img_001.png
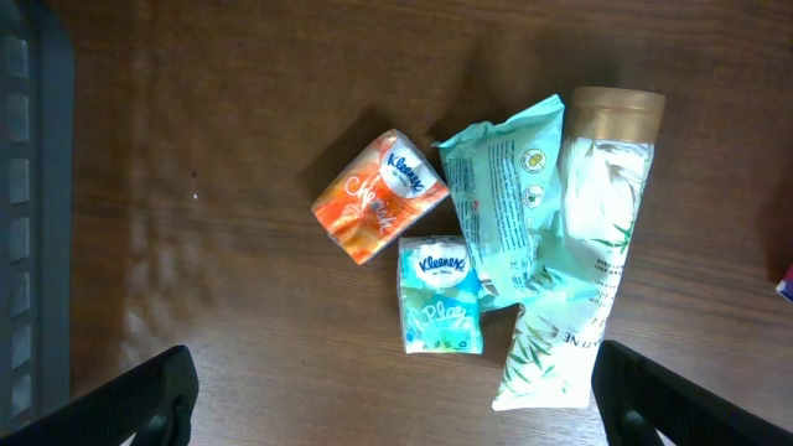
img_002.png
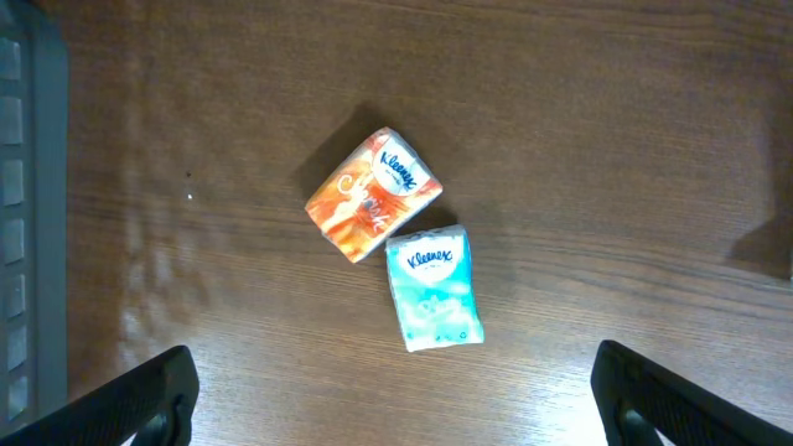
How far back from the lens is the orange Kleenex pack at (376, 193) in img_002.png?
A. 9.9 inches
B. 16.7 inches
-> A. 9.9 inches
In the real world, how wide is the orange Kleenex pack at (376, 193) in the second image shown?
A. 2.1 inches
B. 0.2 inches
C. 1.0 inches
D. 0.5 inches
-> A. 2.1 inches
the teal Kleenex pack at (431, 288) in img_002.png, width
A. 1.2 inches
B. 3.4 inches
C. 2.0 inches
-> C. 2.0 inches
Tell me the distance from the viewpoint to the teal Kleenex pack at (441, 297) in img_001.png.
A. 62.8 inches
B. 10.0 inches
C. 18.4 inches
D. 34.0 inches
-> B. 10.0 inches
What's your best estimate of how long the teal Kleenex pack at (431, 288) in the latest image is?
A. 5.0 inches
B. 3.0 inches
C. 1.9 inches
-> B. 3.0 inches
